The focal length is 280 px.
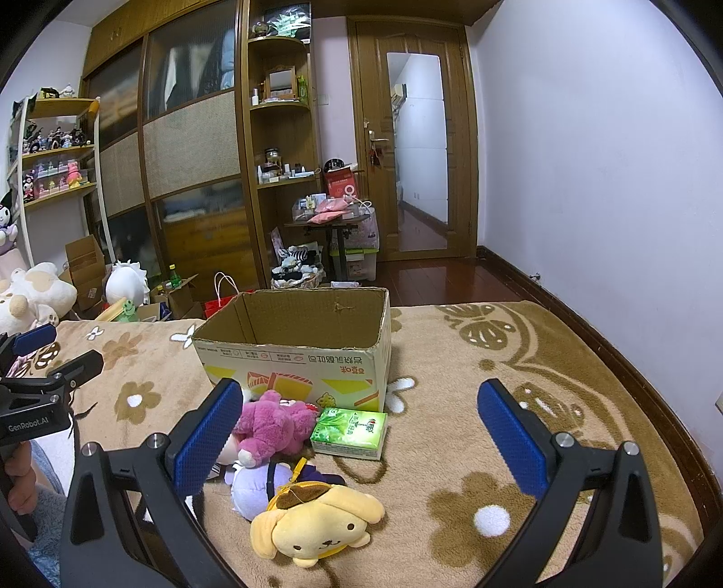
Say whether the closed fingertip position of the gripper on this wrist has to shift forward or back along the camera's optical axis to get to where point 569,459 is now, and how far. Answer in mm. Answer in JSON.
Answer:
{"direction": "back", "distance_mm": 79}

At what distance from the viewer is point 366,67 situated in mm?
1478

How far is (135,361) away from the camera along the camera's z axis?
17.46 inches

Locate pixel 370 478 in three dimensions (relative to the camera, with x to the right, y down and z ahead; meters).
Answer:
(0.010, 0.183, 0.245)

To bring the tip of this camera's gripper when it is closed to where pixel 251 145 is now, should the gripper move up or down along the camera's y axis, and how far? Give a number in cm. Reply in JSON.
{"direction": "up", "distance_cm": 81.9}

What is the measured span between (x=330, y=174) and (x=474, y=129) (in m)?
1.168

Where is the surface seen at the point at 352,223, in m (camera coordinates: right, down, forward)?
(-0.037, -0.374, 1.325)

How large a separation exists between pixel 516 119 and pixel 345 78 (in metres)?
1.190

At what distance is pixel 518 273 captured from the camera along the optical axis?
1609mm

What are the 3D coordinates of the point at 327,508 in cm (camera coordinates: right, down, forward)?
(-2.6, 16.2, 17.2)

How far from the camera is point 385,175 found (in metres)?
1.862

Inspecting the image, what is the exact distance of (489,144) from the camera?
169.3 cm

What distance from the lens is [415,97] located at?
1.636 m

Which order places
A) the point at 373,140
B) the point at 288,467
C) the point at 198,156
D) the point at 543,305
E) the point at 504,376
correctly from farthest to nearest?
the point at 373,140
the point at 543,305
the point at 198,156
the point at 504,376
the point at 288,467

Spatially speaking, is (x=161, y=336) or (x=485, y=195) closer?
(x=161, y=336)

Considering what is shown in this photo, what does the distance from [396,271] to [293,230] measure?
2.612ft

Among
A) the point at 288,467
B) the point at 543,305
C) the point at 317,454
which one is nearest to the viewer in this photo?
the point at 288,467

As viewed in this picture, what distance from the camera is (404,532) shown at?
18.6 cm

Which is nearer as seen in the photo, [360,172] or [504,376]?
[504,376]

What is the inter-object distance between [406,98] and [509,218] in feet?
3.760

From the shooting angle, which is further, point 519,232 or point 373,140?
point 373,140

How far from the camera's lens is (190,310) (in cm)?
127.0

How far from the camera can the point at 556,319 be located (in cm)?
49.6

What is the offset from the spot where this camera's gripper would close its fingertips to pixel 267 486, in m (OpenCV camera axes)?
(-0.084, 0.129, 0.069)

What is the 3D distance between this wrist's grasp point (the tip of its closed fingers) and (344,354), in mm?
147

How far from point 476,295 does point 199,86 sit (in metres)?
2.063

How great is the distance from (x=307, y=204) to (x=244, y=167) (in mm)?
397
